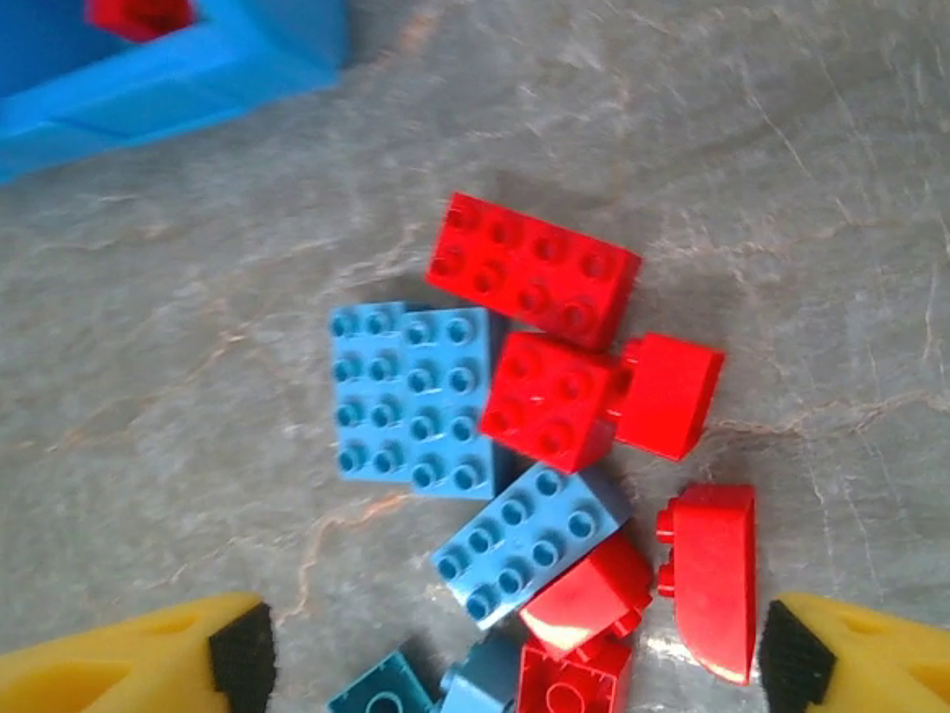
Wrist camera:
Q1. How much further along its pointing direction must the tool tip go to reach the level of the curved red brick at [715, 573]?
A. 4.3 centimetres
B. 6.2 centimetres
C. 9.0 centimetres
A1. B

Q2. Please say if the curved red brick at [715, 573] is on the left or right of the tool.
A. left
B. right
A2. B

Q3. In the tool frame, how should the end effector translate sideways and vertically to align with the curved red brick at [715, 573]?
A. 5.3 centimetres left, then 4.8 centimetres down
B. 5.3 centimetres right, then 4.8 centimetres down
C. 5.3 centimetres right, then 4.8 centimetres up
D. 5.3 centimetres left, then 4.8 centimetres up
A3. B

